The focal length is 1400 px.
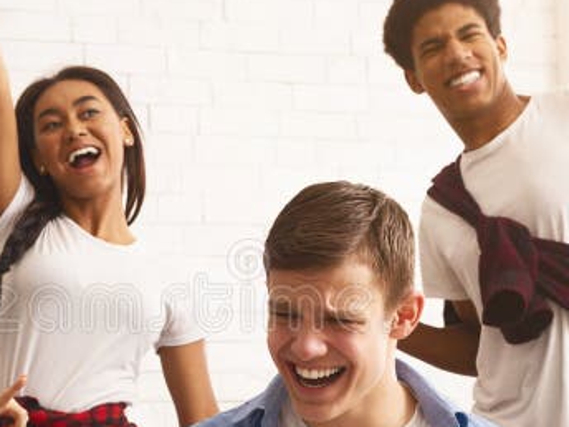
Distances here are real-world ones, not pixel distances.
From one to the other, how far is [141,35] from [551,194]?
212cm

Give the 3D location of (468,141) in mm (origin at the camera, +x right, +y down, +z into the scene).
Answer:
(319, -124, 2500)

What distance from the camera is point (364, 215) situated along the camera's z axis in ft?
5.54

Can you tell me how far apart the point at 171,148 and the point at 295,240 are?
8.38ft

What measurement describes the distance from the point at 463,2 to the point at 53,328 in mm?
915

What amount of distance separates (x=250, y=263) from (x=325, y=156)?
1.36 feet

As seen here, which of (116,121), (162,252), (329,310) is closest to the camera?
(329,310)

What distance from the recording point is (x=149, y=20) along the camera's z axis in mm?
4203

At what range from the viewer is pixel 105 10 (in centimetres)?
416

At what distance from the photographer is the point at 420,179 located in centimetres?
442

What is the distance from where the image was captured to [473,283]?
2.40 metres

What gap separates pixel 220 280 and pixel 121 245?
190cm

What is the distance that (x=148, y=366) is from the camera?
4077mm

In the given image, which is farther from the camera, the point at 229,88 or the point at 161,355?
the point at 229,88

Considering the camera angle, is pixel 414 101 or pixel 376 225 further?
pixel 414 101

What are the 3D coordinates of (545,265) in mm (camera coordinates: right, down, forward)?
(410, 84, 2273)

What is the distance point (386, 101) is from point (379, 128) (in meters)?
0.09

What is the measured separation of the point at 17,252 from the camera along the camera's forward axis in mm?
2163

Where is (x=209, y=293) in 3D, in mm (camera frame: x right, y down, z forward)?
(-222, 237, 4160)

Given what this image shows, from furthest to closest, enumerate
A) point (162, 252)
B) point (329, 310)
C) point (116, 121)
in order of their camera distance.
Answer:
1. point (162, 252)
2. point (116, 121)
3. point (329, 310)

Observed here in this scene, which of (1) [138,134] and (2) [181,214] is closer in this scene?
(1) [138,134]

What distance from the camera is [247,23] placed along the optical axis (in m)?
4.31

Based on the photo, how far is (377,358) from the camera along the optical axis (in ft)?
5.51
